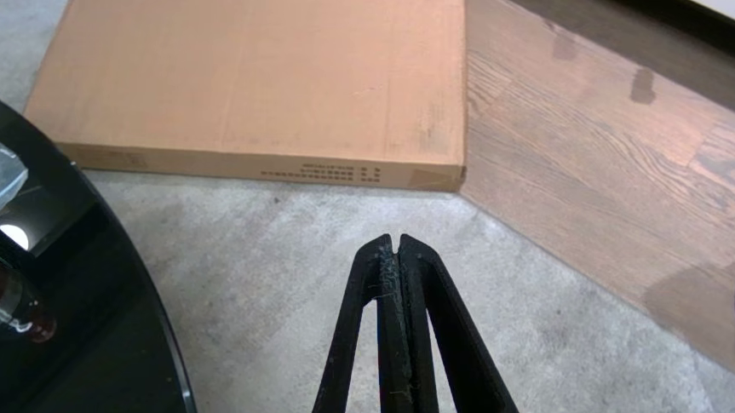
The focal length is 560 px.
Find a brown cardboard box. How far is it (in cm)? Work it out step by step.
Location: (273, 74)
Edge pixels: (37, 80), (465, 80)
Size in the image = 465 - 37 = 428 px
True size: about 69.6 cm
Distance from the camera = focal length * true size / size in the image = 560 * 69.6 / 428 = 91.1 cm
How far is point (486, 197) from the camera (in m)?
0.892
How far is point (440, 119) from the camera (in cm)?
86.8
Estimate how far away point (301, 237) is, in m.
0.866
